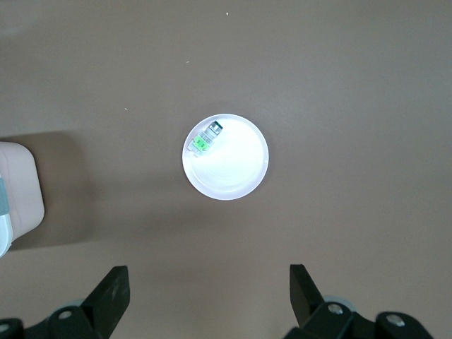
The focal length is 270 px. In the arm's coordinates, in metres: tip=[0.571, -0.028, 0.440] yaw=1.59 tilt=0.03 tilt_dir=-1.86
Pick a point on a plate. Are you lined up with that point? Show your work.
Plate: at (231, 169)
Where the gripper would land: (227, 176)
Offset right in the picture ≈ 0.008 m
Offset up in the picture ≈ 0.017 m
Picture right, in the arm's axes = (cos(yaw), sin(yaw)) = (cos(1.59), sin(1.59)) = (-0.019, 1.000)
Picture up, in the arm's axes = (-sin(yaw), cos(yaw)) = (-1.000, -0.019)
Move = offset right · picture right + offset up · picture up = 0.008 · (-0.019, 1.000) + 0.017 · (-1.000, -0.019) = (-0.017, 0.008) m
Goal = tip + move = (0.571, -0.028) + (-0.017, 0.008) = (0.554, -0.020) m
Length of the move = √((-0.017)² + 0.008²) = 0.019 m
Lined up (within 0.02 m)? 0.019 < 0.02, so yes
